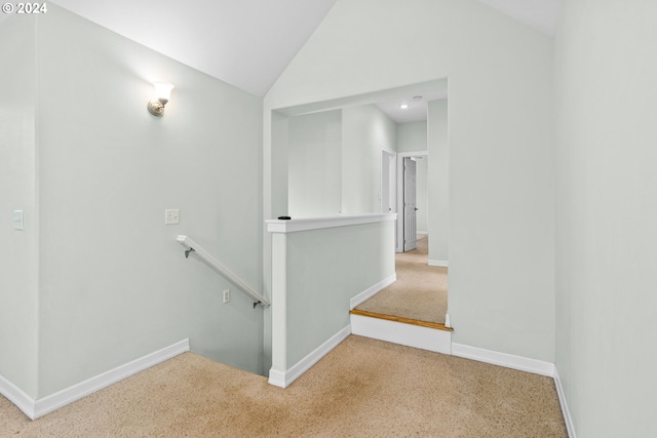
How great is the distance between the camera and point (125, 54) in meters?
2.36

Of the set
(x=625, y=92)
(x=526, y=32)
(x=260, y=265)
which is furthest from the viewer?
(x=260, y=265)

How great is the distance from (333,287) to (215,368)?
1.09 metres

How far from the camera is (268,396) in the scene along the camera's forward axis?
6.89 ft

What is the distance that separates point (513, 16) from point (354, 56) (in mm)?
1257

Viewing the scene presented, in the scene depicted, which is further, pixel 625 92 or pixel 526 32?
pixel 526 32

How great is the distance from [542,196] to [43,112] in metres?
3.20

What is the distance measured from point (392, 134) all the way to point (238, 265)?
470cm

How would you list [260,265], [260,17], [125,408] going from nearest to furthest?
[125,408]
[260,17]
[260,265]

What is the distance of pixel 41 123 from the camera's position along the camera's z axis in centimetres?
194

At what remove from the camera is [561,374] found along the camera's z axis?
6.73 ft

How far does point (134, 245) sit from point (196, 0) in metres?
1.84

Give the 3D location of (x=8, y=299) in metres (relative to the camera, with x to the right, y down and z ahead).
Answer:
(-2.04, 0.51, 2.14)

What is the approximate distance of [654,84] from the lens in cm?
73

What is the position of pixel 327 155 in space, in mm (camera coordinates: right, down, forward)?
(-8, -979, 5148)

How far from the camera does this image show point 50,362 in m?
2.00

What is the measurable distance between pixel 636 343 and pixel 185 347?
2897 millimetres

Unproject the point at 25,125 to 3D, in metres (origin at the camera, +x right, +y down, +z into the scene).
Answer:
(-1.79, -0.55, 1.97)

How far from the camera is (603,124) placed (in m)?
1.10

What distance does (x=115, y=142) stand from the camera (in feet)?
7.54

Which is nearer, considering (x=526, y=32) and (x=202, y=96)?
(x=526, y=32)

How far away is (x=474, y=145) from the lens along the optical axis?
253 centimetres

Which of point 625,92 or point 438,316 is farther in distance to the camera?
point 438,316
